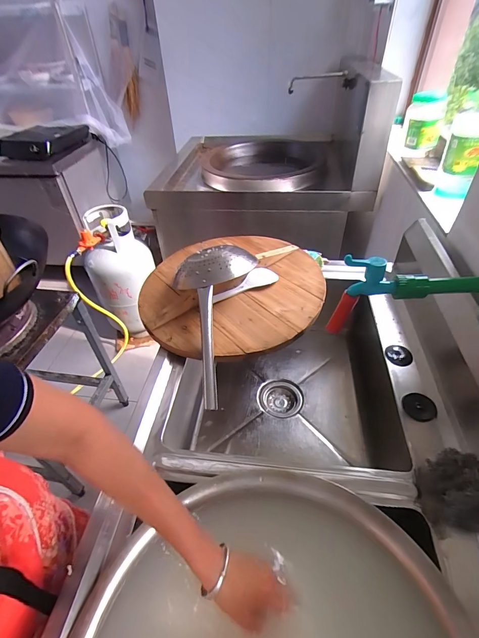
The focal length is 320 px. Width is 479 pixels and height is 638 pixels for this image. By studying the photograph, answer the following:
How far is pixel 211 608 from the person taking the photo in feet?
1.288

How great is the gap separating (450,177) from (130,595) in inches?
45.49

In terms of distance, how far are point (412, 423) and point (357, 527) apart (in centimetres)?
19.8

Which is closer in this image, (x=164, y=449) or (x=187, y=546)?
(x=187, y=546)

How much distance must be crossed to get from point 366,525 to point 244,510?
172 millimetres

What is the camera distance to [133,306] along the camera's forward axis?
1.472 meters

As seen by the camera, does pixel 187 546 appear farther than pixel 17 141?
No

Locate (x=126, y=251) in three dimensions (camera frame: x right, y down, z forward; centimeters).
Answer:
(-48.0, -28.9, 136.8)

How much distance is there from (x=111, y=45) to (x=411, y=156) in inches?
54.54

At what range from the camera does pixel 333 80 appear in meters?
1.587

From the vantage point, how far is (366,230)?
4.629 feet

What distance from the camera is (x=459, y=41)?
1.591m

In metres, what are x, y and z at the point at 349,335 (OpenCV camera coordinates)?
(0.332, 0.049, 0.967)

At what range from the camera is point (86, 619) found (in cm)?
36.9

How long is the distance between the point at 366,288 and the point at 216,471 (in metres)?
0.372

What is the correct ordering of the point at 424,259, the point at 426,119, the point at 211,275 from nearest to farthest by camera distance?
the point at 211,275 → the point at 424,259 → the point at 426,119

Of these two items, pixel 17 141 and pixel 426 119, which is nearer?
pixel 426 119

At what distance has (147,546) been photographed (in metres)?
0.421

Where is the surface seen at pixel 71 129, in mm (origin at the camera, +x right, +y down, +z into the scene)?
(-865, -976, 1657)

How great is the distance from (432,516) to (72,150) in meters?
1.856

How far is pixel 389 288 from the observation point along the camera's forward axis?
0.514m

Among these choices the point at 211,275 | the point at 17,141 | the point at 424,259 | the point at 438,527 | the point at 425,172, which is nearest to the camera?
the point at 438,527

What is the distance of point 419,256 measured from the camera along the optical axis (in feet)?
2.783
